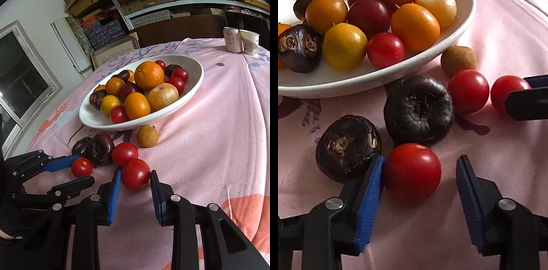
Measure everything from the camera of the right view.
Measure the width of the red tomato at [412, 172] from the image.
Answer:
1.1 inches
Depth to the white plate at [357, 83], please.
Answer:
5.3 inches
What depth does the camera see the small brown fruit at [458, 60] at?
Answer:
6.6 inches
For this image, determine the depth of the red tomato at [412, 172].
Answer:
4.2 inches
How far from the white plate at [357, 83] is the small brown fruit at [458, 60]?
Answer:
3.1 inches
